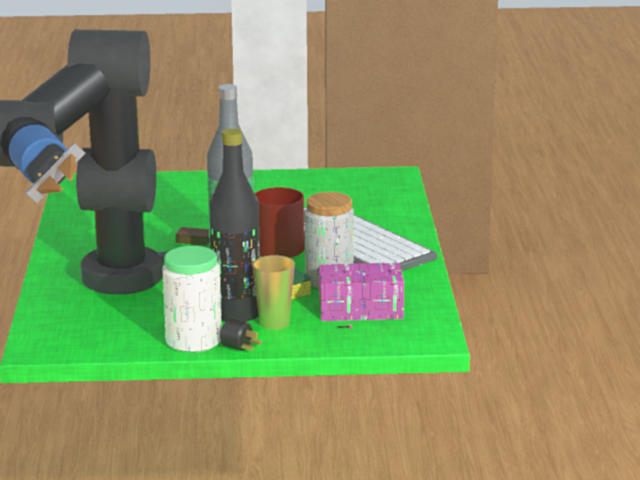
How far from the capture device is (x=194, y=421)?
13.101ft

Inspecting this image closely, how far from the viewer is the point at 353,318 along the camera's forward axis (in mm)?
2692

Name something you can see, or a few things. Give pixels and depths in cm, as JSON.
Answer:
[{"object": "box", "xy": [361, 291], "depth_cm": 267.5}, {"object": "bottle", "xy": [235, 232], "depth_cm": 262.9}]

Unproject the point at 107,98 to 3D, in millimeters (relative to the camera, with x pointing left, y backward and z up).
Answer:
(329, -2678, 219)

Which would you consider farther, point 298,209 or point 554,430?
point 554,430

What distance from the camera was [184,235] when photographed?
2972 mm

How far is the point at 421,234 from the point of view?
301.1 centimetres

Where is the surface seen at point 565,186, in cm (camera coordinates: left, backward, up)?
(-76.0, -535.9, 16.6)

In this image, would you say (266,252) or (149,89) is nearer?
(266,252)

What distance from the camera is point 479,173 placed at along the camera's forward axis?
4.632m

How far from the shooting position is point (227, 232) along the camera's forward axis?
2.630m

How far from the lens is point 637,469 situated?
148.99 inches

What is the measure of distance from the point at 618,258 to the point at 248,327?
2443 mm

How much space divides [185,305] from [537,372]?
182.0 cm

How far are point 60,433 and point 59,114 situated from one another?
1481 millimetres

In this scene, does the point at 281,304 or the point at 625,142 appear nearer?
the point at 281,304

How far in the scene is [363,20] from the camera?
175.32 inches

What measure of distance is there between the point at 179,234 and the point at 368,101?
164.7cm
